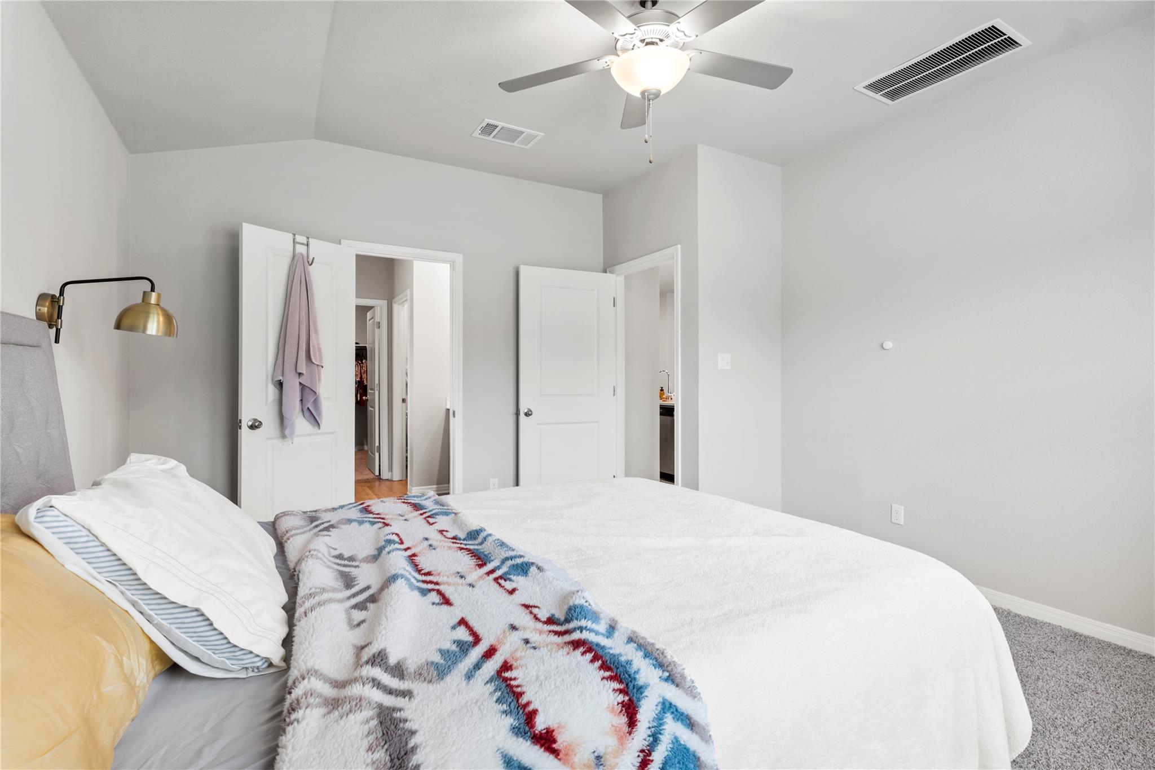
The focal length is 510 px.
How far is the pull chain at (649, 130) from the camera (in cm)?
213.0
